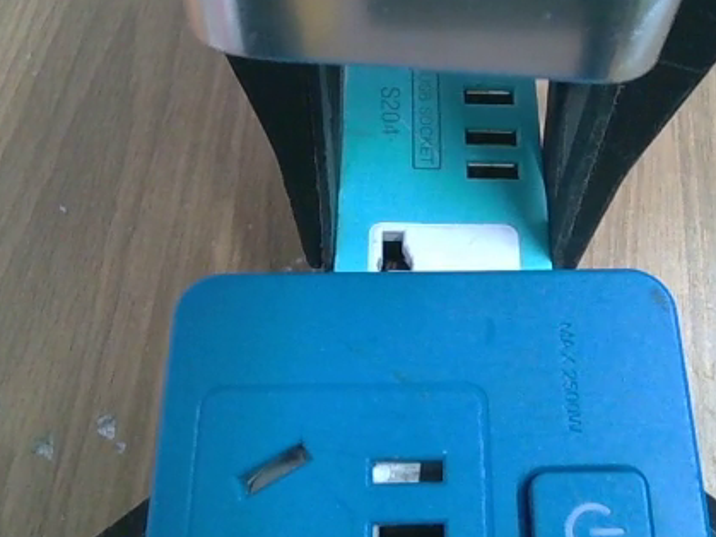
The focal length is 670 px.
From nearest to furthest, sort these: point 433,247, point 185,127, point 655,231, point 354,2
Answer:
1. point 354,2
2. point 433,247
3. point 655,231
4. point 185,127

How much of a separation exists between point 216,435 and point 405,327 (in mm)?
24

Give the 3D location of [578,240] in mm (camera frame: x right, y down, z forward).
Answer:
(48, -6, 141)

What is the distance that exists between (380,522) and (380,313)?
0.076 ft

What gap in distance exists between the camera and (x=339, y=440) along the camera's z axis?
0.07 metres

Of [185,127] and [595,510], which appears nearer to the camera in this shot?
[595,510]

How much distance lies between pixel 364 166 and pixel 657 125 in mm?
67

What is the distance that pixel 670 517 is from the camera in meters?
0.07

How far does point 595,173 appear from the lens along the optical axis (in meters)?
0.13

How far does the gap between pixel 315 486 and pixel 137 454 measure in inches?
4.31

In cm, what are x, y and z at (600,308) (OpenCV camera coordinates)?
(2.9, 0.5, 7.7)

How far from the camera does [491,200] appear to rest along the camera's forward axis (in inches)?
6.03

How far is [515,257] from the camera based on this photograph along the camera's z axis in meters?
0.15

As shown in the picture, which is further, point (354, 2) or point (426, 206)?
point (426, 206)

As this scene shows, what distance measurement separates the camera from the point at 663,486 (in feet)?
0.23

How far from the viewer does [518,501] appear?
70mm

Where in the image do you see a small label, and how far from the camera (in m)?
(390, 120), 0.164 m

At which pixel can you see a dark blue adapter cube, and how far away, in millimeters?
(429, 413), 74 millimeters

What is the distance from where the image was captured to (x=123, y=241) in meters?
0.19
